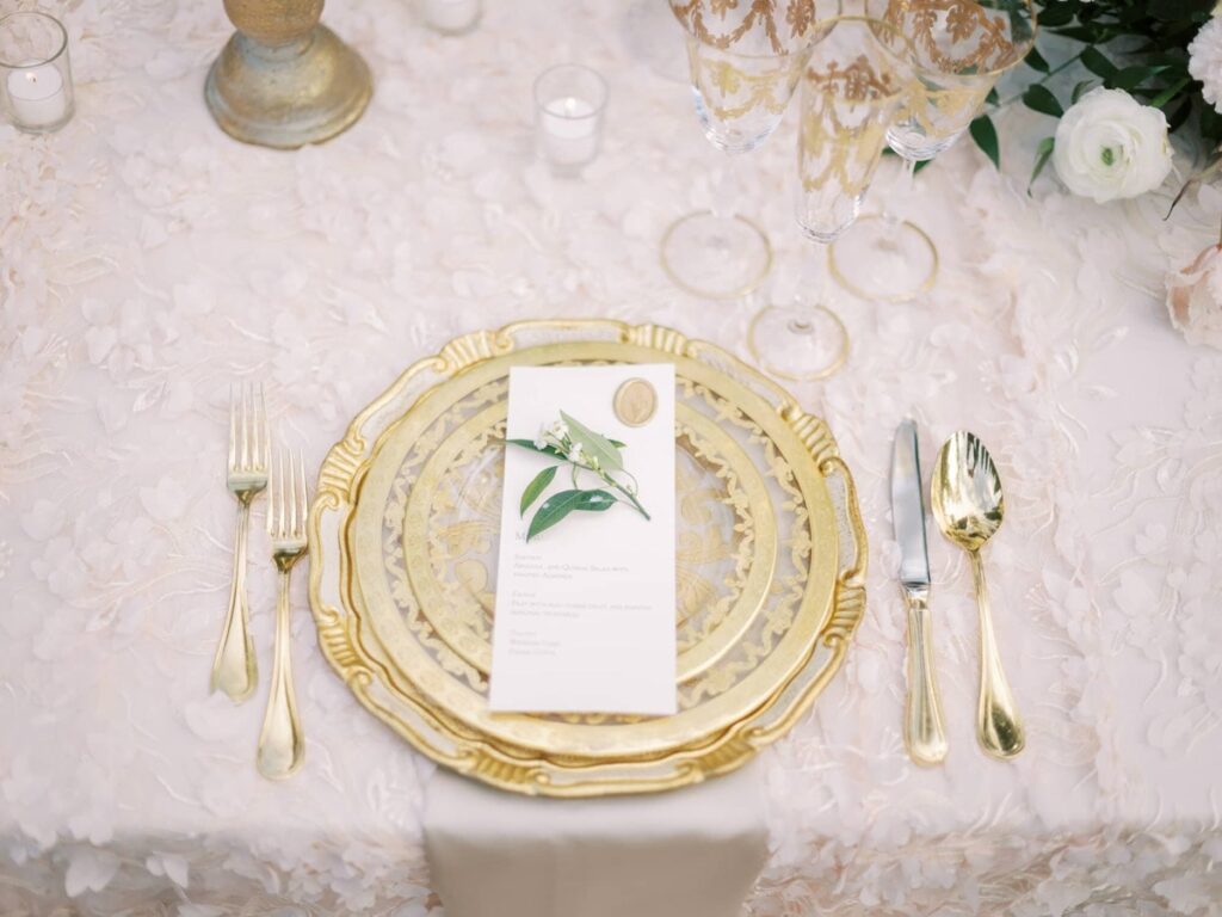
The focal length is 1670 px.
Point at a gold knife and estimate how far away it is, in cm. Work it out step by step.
Pixel: (915, 601)
Endpoints: (903, 422), (927, 764)
Span in the image = √((927 − 903)² + (764 − 422)²) = 343 px
Actual span ≈ 19.7 cm
Distance = focal length × actual span / span in the image = 1670 × 19.7 / 343 = 95.9 cm
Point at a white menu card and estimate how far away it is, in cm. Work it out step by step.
Pixel: (592, 552)
Endpoints: (579, 711), (599, 368)
Span in the image = √((599 − 579)² + (711 − 368)²) = 344 px
Actual span ≈ 19.5 cm
Distance = focal length × actual span / span in the image = 1670 × 19.5 / 344 = 94.7 cm
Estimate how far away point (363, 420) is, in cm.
99.8
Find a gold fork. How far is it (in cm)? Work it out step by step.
Pixel: (285, 557)
Endpoints: (281, 779), (290, 456)
Span in the image = √((290 − 281)² + (779 − 456)²) = 323 px
Actual span ≈ 17.8 cm
Distance = focal length × actual span / span in the image = 1670 × 17.8 / 323 = 92.0 cm
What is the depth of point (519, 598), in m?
0.939
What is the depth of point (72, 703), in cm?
91.6
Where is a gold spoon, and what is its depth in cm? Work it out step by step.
Pixel: (969, 530)
Endpoints: (960, 430), (1004, 756)
Span in the image = √((1004 − 960)² + (756 − 430)²) = 329 px
Actual span ≈ 19.4 cm
Distance = focal length × actual span / span in the image = 1670 × 19.4 / 329 = 98.5 cm
